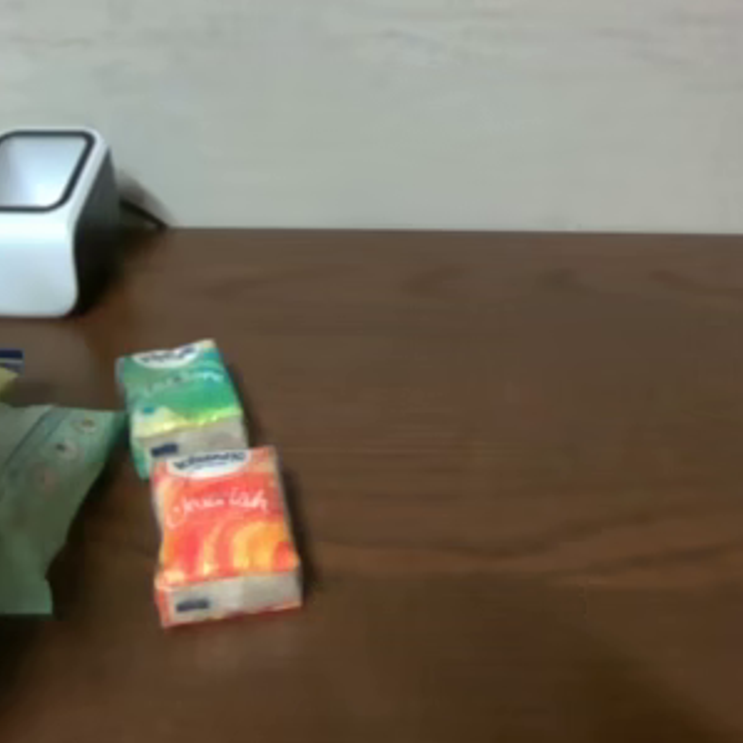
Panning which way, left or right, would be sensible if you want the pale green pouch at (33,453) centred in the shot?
left
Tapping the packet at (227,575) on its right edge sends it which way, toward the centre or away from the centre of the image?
away from the centre
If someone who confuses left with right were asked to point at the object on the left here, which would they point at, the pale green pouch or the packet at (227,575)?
the packet
